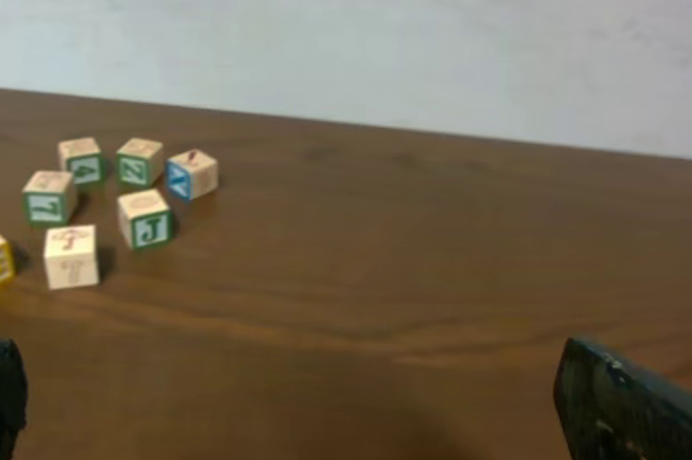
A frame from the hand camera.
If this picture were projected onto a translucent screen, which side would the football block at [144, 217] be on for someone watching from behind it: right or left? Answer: right
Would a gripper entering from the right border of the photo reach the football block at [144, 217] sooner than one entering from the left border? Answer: no
